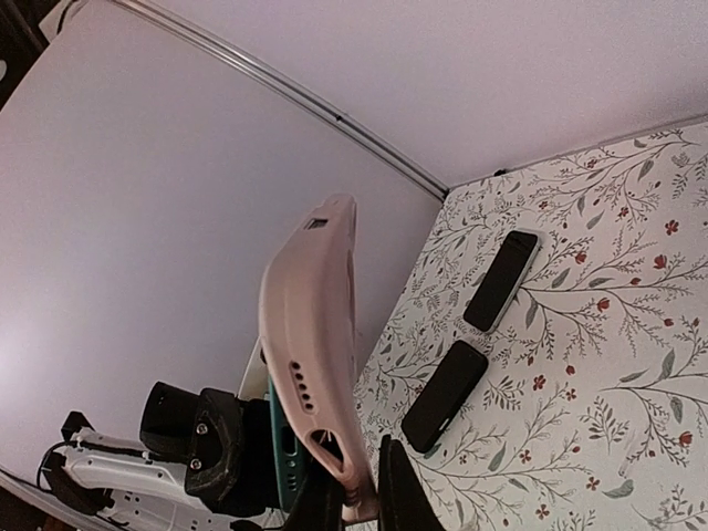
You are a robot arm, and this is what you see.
Prompt: Checking: how far is the spot at pixel (381, 292) from my camera right now? (in cm) Reply in plain English.
Response: Its depth is about 78.9 centimeters.

Prompt: distance from camera to the spot at pixel (172, 58)? (in cm) Reply in plain English.
Response: Somewhere near 63.3 centimeters.

Prompt: Estimate the camera's range to the spot at pixel (495, 141). (in cm) Reply in plain English.
Response: About 58.2 centimeters from the camera.

Prompt: For this image, determine the depth of the spot at pixel (340, 425). (in cm) Reply in plain English.
Response: It's about 7.4 centimeters away.

Prompt: Tell me how far into the scene the spot at pixel (347, 34) sits, measured from the camera. (in cm) Reply in plain English.
Response: It's about 50.7 centimeters away.

